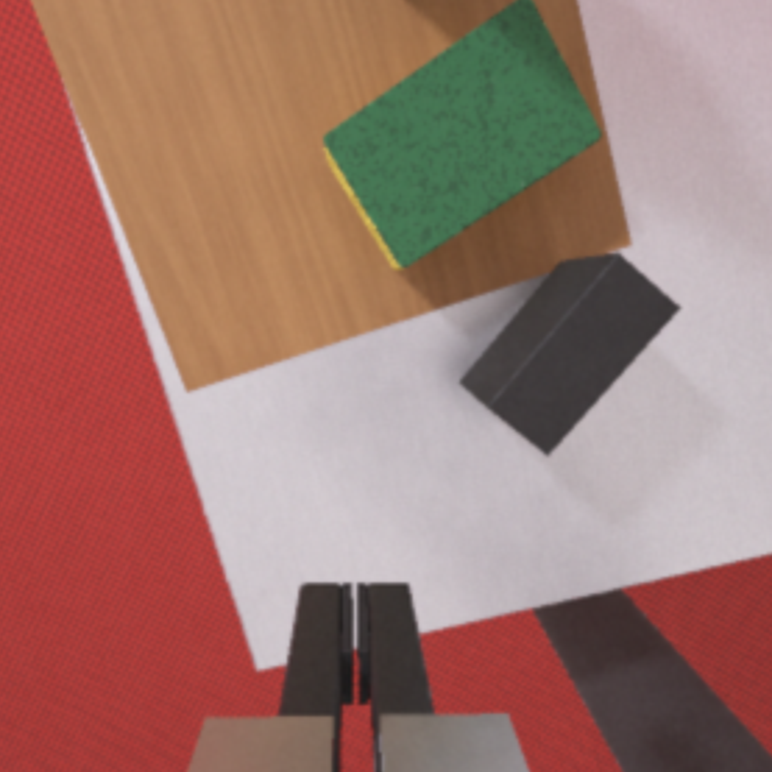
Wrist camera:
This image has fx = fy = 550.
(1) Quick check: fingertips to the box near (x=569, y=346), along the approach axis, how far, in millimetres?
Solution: ~79 mm
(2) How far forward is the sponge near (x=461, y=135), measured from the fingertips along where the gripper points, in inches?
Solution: ~4.0 in
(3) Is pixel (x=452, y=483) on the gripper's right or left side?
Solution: Right
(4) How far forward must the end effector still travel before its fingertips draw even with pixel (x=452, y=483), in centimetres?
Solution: ~13.8 cm
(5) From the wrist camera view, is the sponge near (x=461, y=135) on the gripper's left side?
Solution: No
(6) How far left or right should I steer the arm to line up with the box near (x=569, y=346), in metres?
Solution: 0.081 m to the right
